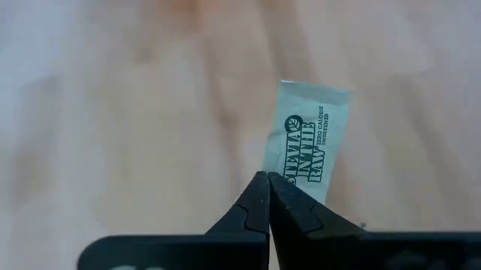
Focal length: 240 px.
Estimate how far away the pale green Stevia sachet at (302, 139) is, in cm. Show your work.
Physical size ≈ 3.3 cm
Endpoints: (271, 132), (337, 147)
Size in pixels = √((337 - 271)² + (147 - 132)²) = 68 px
Depth = focal length × physical size / size in pixels = 240 × 3.3 / 68 = 11.6 cm
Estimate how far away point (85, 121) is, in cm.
19.9
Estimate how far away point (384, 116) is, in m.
0.148
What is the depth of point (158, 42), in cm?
20.3
